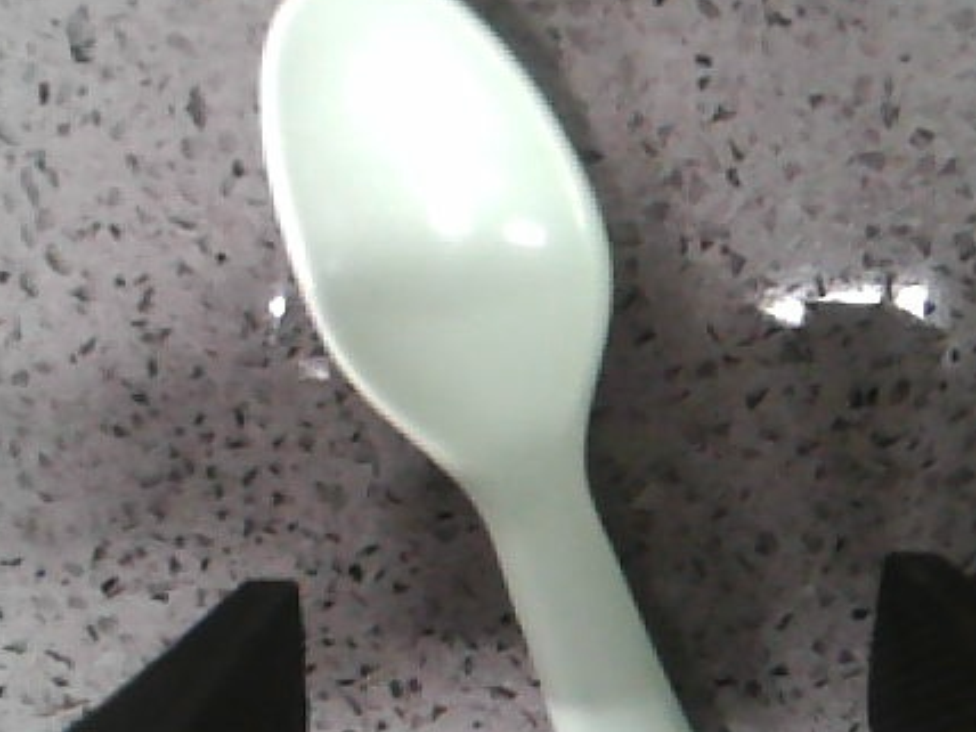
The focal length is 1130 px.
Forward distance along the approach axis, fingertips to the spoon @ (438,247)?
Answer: ~2.3 cm
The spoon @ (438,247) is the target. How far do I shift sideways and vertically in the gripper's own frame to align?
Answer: left: 1.6 cm, then up: 3.7 cm
